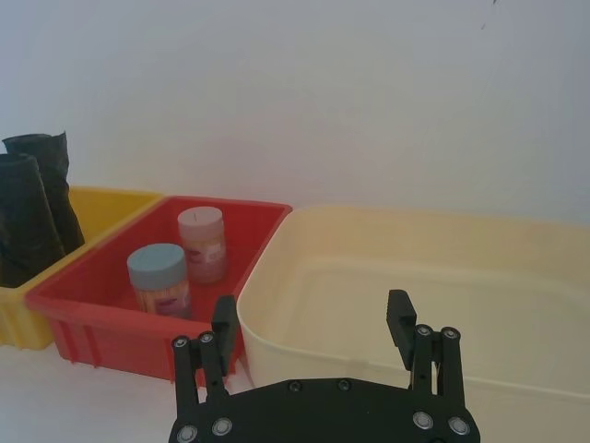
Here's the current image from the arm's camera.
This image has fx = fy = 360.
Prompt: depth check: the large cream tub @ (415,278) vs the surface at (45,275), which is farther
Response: The large cream tub @ (415,278)

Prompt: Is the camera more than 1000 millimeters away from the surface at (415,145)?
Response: No

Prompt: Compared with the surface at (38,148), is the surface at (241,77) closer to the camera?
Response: No

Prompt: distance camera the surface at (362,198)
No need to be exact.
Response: 522 millimeters

